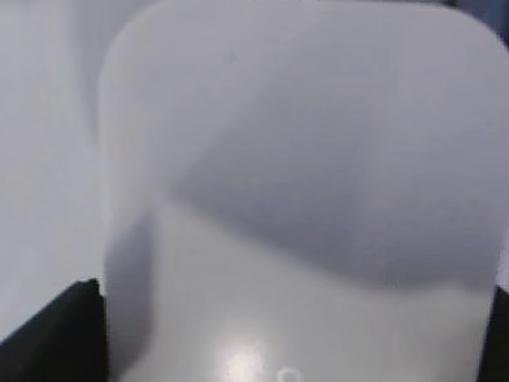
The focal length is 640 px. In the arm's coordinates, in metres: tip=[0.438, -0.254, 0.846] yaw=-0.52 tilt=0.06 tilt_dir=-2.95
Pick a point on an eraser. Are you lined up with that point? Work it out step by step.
Eraser: at (307, 260)
Spot straight below the gripper: (276, 319)
Offset right in the picture ~ 0.005 m
Offset up in the picture ~ 0.023 m
Picture right, in the arm's axes = (cos(yaw), sin(yaw)) = (cos(-0.52), sin(-0.52)) = (0.868, -0.497)
Picture up, in the arm's axes = (-sin(yaw), cos(yaw)) = (0.497, 0.868)
Move = offset right * picture right + offset up * picture up = 0.005 * (0.868, -0.497) + 0.023 * (0.497, 0.868) = (0.016, 0.017) m
Goal = tip + move = (0.438, -0.254) + (0.016, 0.017) = (0.454, -0.237) m
Distance to move = sqrt(0.016**2 + 0.017**2) = 0.023 m
Lined up (within 0.02 m)? 0.023 >= 0.02, so no
